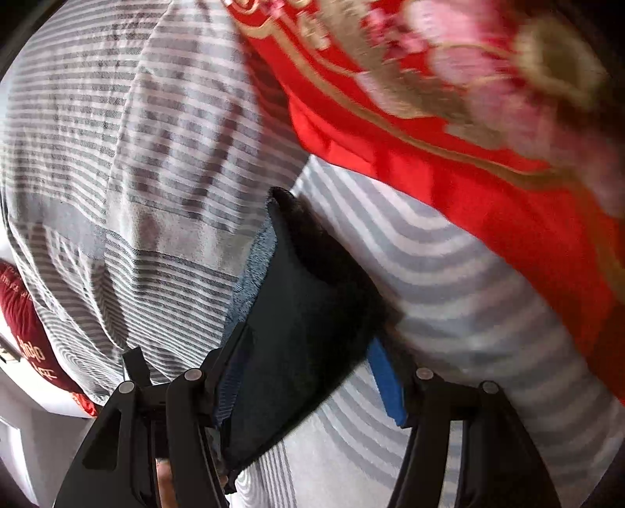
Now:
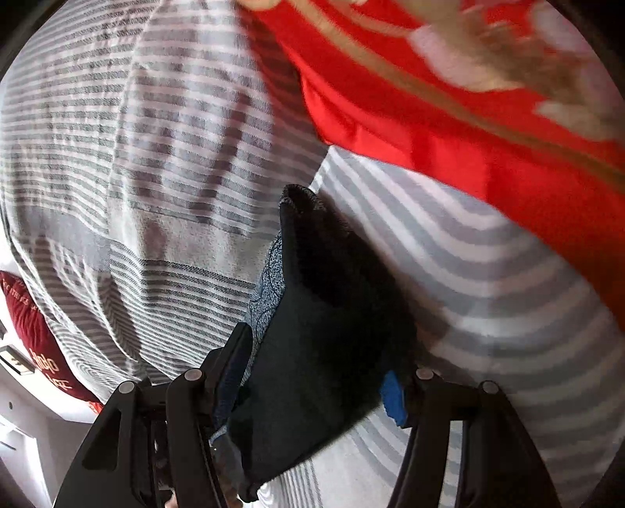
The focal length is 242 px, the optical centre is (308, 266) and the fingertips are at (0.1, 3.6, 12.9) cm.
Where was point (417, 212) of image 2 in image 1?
[377, 215]
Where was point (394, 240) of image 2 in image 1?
[358, 239]
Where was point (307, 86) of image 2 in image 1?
[292, 103]
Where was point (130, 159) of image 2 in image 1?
[132, 156]
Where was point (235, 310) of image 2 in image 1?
[219, 301]
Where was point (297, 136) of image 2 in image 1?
[282, 144]
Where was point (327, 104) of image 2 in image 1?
[308, 120]
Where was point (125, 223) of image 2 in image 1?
[123, 215]
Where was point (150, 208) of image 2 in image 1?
[147, 202]
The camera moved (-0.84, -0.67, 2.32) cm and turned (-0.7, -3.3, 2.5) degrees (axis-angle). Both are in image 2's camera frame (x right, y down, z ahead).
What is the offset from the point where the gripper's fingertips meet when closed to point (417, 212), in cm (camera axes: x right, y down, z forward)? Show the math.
Match in image 1: (377, 215)
Lens distortion: too large to triangulate
Depth by eye ≈ 11.5 cm
Right of the camera ≈ 5.7 cm
Down from the camera ≈ -2.8 cm
From the fingertips = (right, down, depth) - fingertips = (5.7, -2.8, 11.5) - (0.1, 3.6, 12.9) = (5.6, -6.4, -1.4) cm
Would the fingertips close on that exact spot? no
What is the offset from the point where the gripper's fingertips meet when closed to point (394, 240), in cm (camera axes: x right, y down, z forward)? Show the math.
Match in image 1: (358, 239)
Lens distortion: too large to triangulate
Depth by eye ≈ 12.8 cm
Right of the camera ≈ 4.8 cm
Down from the camera ≈ -1.5 cm
From the fingertips = (right, down, depth) - fingertips = (4.8, -1.5, 12.8) - (0.1, 3.6, 12.9) = (4.7, -5.1, -0.1) cm
Would the fingertips close on that exact spot? no
